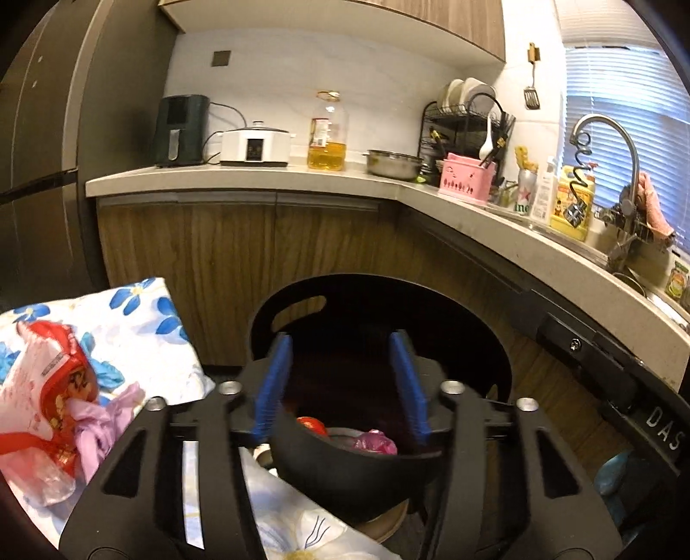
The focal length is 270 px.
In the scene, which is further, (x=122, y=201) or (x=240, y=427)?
(x=122, y=201)

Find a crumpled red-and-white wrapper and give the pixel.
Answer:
(52, 388)

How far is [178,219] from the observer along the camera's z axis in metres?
0.62

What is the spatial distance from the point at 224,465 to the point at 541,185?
1.01 metres

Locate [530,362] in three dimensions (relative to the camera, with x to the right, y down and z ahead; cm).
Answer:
(27.4, 12.9, 29.5)

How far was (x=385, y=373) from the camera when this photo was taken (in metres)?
0.32

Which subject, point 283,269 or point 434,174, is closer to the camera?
point 283,269

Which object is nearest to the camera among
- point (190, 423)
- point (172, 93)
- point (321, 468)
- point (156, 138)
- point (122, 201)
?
point (190, 423)

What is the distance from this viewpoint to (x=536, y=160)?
29.06 inches

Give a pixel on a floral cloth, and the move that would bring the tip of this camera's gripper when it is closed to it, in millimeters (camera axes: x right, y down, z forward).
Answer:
(142, 319), offset (-265, 26, 142)

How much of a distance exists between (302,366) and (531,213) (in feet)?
2.93

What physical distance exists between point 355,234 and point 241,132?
53.0 cm

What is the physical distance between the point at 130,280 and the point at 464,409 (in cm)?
94.0

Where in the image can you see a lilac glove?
[108, 418]

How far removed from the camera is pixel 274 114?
1.01 metres

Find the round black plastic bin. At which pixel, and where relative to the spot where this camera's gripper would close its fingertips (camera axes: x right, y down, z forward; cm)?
(345, 474), offset (0.2, 8.1, -1.1)

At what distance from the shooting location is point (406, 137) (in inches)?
46.61

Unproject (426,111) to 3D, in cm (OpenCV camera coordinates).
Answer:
(43.7, -84.0, 111.9)

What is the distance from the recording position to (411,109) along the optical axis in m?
1.12

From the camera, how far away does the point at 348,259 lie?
796 mm

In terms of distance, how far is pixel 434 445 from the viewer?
0.206ft
